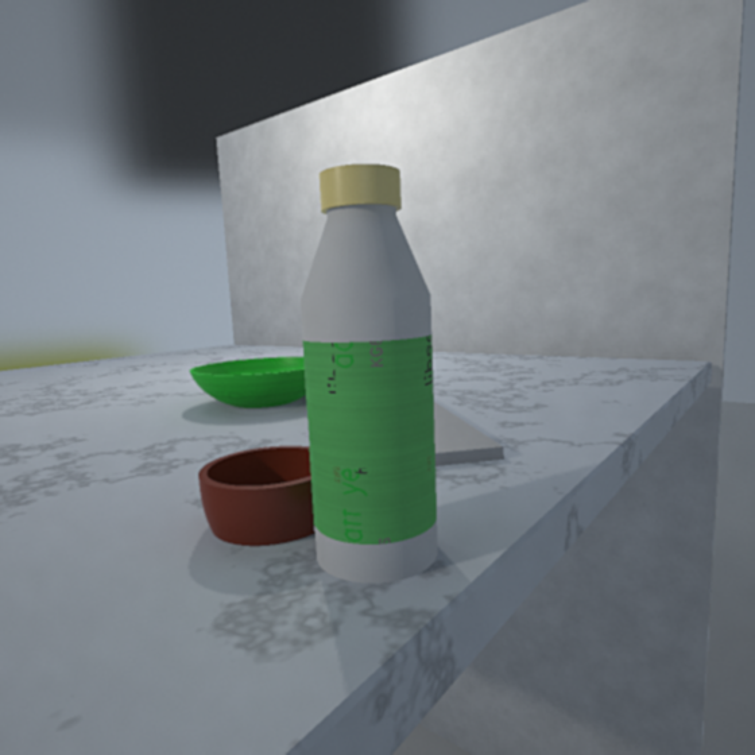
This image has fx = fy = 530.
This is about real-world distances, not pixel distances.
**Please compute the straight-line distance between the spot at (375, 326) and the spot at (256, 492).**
9 centimeters.

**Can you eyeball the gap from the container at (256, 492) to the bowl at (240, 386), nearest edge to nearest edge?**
20 centimeters.

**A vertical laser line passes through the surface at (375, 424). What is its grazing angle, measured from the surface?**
0 degrees.

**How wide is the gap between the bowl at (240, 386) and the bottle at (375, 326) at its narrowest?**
26 centimeters.

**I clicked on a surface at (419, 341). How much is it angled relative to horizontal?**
89 degrees.

